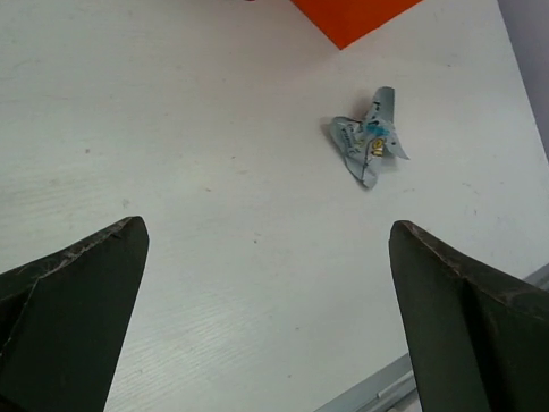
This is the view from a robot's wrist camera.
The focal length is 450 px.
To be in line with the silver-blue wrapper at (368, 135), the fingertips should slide 9.1 cm right.
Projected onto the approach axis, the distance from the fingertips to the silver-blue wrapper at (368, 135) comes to 23.9 cm.
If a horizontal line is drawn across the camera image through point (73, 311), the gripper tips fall above it.
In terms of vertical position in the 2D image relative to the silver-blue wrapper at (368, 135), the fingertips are further down.
